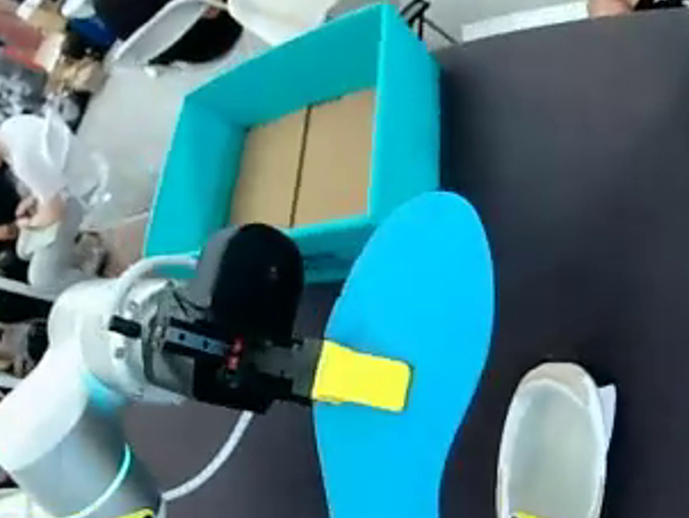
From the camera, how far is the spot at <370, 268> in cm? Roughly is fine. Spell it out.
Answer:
twenty-five centimetres
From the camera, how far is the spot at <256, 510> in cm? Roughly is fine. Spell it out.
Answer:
fifty-five centimetres
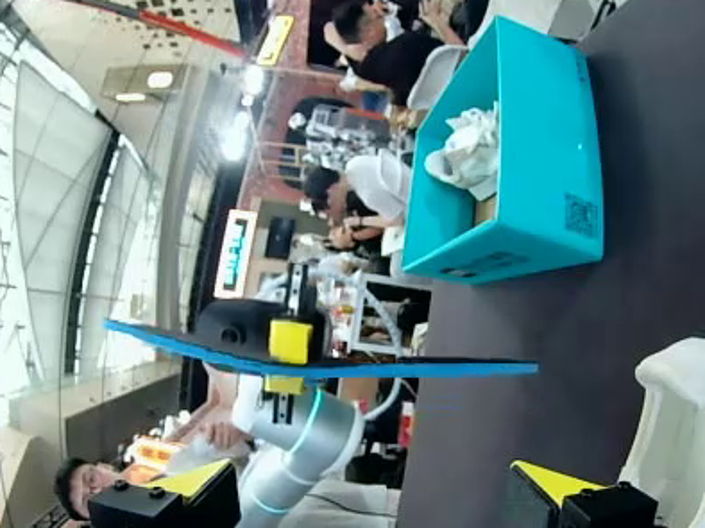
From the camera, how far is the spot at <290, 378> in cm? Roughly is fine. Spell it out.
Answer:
twenty-three centimetres
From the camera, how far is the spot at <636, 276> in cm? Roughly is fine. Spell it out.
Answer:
twenty-nine centimetres
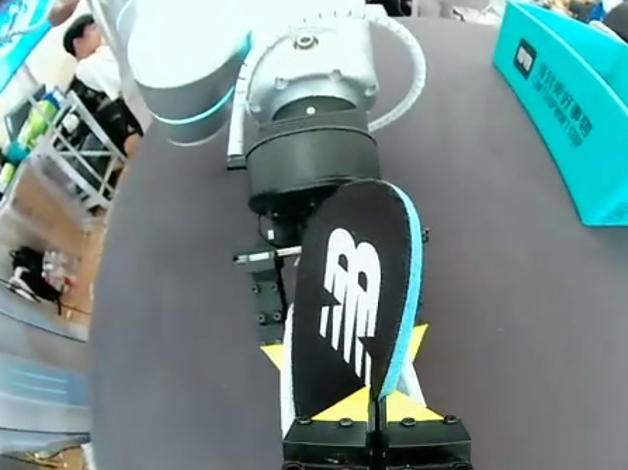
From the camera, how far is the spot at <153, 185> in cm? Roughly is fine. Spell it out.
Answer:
forty centimetres
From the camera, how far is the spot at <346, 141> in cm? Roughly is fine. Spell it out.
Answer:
fifteen centimetres
